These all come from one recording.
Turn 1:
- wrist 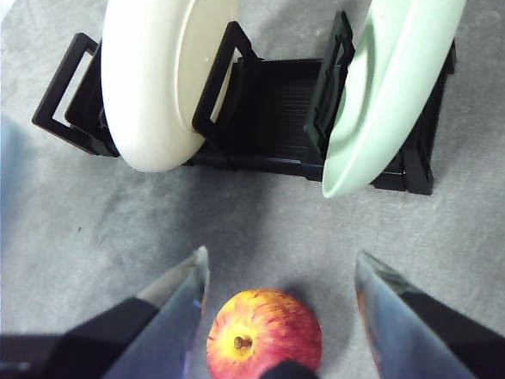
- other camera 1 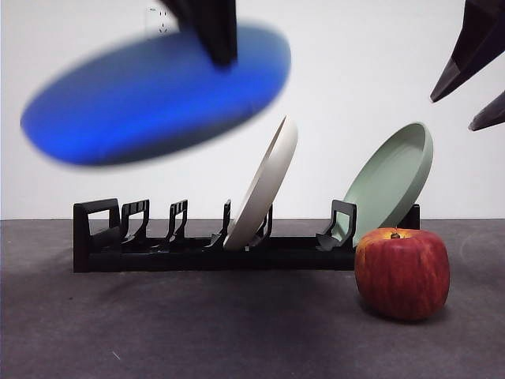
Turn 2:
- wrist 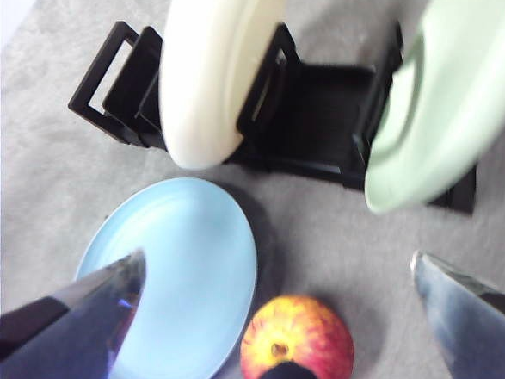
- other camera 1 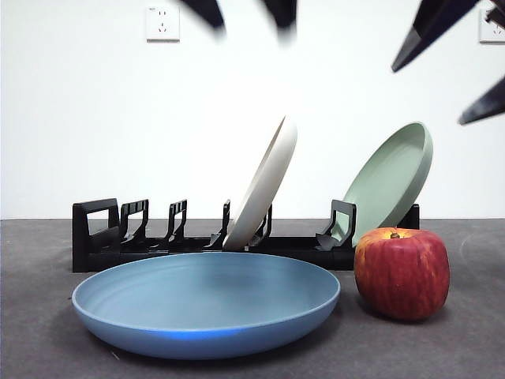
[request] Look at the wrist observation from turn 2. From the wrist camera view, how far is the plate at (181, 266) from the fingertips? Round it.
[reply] 26 cm
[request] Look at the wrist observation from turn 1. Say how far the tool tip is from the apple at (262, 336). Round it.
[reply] 12 cm
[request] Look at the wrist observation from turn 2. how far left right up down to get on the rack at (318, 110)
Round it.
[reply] Right 4 cm, up 1 cm
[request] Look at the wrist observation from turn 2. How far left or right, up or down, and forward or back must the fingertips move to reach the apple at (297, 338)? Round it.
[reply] Right 1 cm, down 10 cm, forward 7 cm
